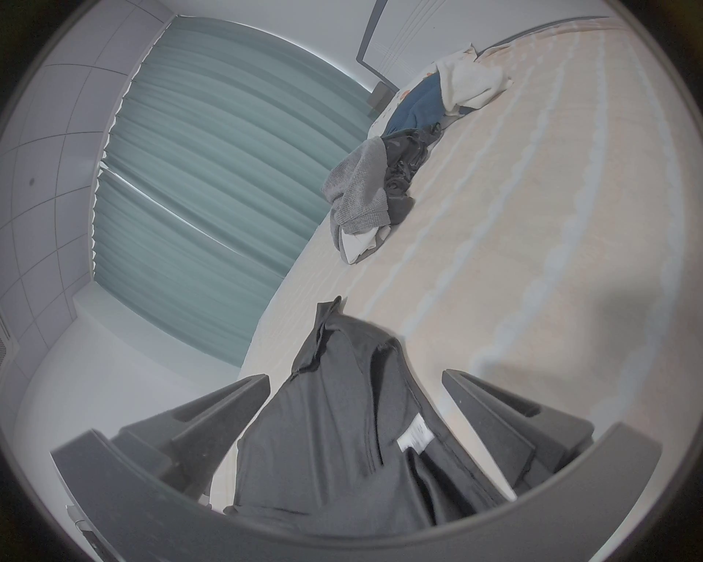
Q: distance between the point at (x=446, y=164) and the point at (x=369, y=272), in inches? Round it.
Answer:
9in
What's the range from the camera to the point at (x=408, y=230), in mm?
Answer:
262mm
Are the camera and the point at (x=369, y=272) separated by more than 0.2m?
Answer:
yes
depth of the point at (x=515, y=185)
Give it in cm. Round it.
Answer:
13cm
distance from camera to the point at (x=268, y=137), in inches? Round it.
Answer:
45in
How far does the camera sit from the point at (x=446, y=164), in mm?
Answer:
255mm
